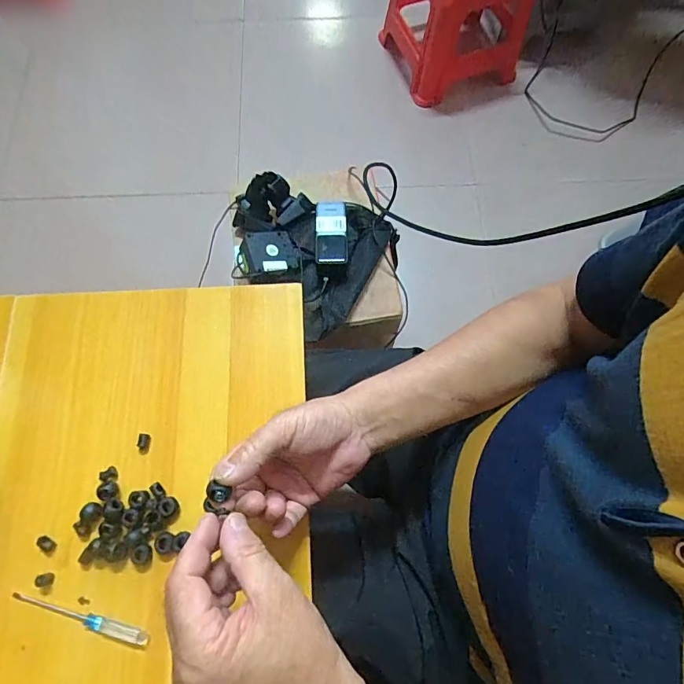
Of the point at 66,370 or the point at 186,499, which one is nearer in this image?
the point at 186,499

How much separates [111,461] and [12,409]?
4.73 inches

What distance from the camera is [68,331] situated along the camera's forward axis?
1.521 feet

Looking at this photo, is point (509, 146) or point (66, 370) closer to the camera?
point (66, 370)

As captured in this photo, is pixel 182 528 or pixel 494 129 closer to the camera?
pixel 182 528

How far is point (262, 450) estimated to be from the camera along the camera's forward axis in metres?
0.323

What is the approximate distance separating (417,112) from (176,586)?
1.299 metres

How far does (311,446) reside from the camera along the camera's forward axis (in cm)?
34.0

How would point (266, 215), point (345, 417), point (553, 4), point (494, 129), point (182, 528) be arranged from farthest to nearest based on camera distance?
point (553, 4) > point (494, 129) > point (266, 215) > point (182, 528) > point (345, 417)

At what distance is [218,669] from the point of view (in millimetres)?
231

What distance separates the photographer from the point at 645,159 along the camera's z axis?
4.501 feet

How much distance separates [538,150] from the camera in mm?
1249

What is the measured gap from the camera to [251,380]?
0.452 metres

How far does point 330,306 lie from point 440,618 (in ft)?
1.594

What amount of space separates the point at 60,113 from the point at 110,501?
4.001 ft

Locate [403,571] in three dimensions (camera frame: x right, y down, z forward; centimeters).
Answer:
(6.3, 23.6, 45.1)

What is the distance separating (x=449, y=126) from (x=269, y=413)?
1104 mm

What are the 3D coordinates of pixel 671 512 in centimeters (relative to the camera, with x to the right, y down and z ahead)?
(14.8, 7.7, 19.8)

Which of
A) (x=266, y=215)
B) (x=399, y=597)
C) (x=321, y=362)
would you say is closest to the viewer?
(x=399, y=597)

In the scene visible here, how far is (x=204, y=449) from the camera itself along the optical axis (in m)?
0.428

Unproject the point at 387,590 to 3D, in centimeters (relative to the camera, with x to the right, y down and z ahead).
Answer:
(4.6, 25.1, 44.4)

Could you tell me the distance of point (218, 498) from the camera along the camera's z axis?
1.025 ft

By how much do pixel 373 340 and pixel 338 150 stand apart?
74.8cm
